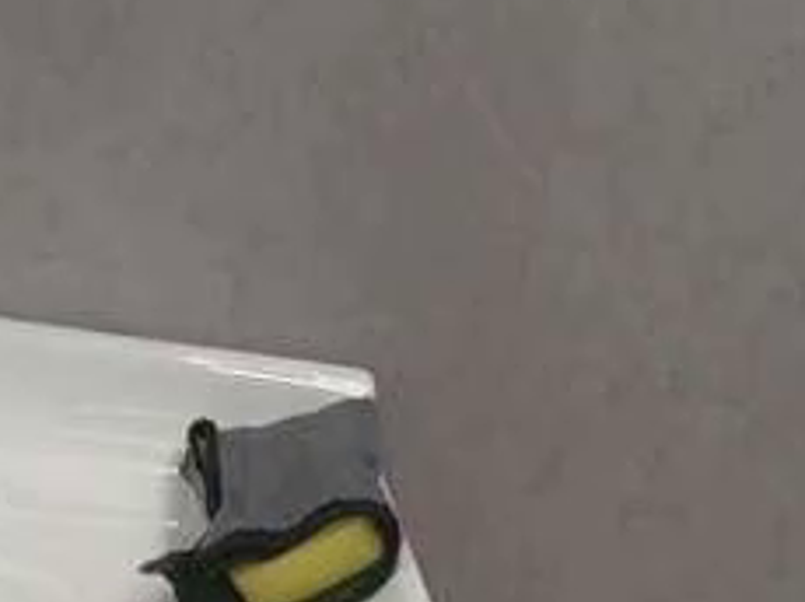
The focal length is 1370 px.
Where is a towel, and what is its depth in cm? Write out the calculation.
Location: (281, 526)
Opposite edges: (190, 539), (390, 506)
Size in pixels = sqrt((390 - 190)**2 + (539 - 506)**2) = 203 px
Actual size ~ 8.8 cm
Distance from the camera = focal length * actual size / size in pixels = 1370 * 8.8 / 203 = 59.4 cm
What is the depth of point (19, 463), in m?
0.690
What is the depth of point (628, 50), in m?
0.744
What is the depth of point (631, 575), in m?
0.848
